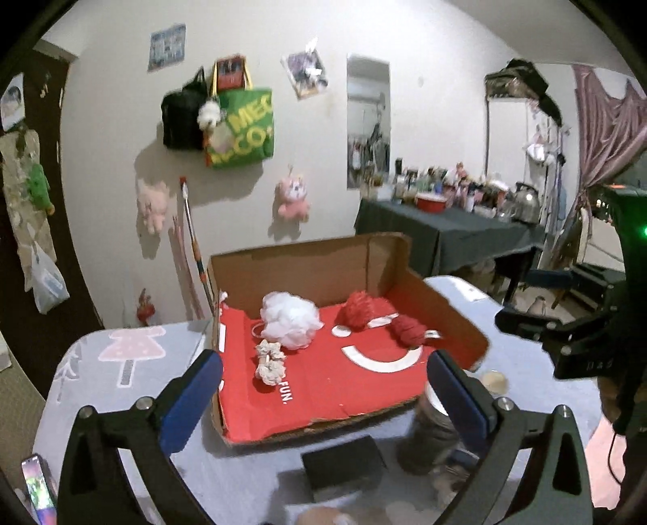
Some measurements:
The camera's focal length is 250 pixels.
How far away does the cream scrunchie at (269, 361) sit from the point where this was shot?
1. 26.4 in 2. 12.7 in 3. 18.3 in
2

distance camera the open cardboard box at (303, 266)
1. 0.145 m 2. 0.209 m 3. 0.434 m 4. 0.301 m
3

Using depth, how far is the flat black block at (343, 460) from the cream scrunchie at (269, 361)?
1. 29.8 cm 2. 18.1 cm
2

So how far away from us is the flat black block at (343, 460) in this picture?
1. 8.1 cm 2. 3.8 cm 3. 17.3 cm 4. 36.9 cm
3

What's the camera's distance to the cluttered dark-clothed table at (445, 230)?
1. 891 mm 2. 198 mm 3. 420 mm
1

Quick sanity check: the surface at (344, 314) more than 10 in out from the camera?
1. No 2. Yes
2

